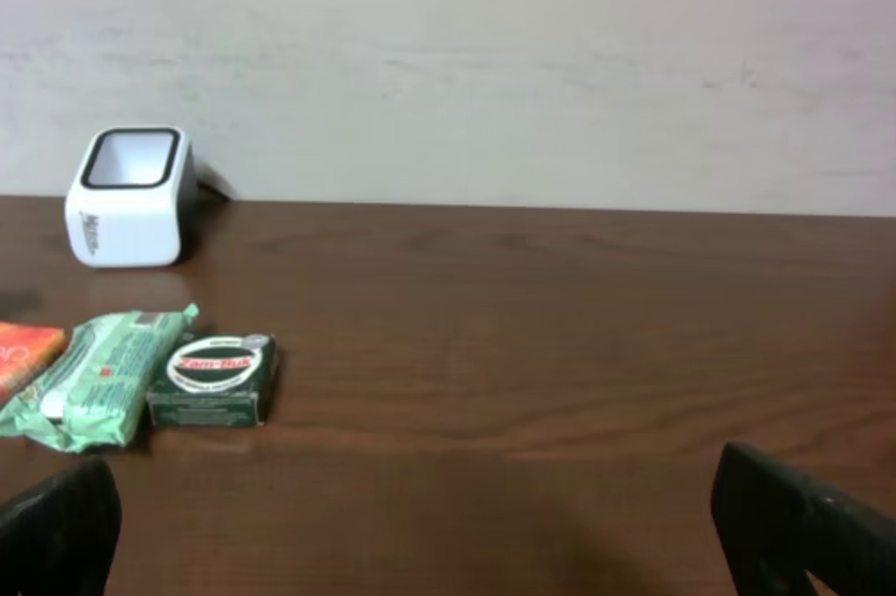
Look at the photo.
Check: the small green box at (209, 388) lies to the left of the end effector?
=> yes
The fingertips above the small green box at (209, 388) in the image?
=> No.
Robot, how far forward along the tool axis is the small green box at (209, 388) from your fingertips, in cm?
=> Roughly 20.1cm.
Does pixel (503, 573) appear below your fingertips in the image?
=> Yes.
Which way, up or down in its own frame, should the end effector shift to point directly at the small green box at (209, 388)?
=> Down.
